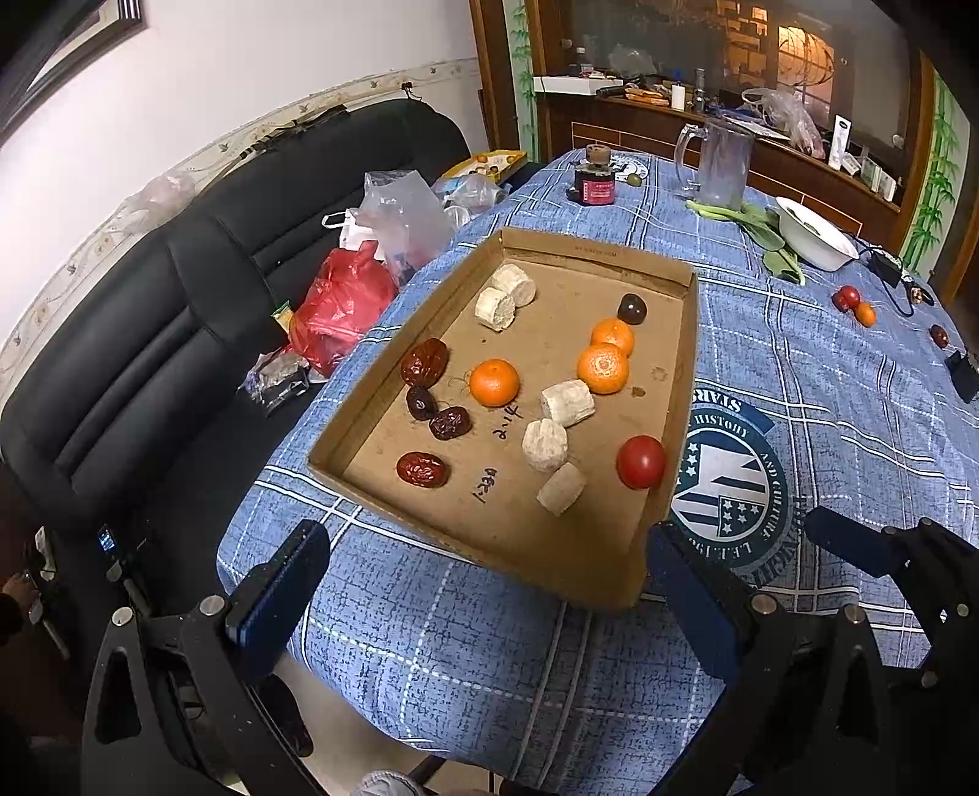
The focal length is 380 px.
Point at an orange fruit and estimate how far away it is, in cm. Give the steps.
Pixel: (603, 366)
Opposite edges: (603, 343), (603, 394)
Size in pixels = 394 - 343 = 51 px
Physical size: about 3.4 cm
Depth = focal length * physical size / size in pixels = 380 * 3.4 / 51 = 25.3 cm
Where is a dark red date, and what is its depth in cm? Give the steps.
Pixel: (420, 468)
Opposite edges: (397, 463), (448, 475)
Size in pixels = sqrt((448 - 397)^2 + (475 - 463)^2) = 52 px
Physical size: about 3.2 cm
Depth = focal length * physical size / size in pixels = 380 * 3.2 / 52 = 23.4 cm
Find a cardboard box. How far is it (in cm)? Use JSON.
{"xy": [586, 554], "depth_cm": 19.8}
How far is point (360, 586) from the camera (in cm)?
18.8
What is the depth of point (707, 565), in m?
0.077
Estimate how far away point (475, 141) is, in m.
1.319
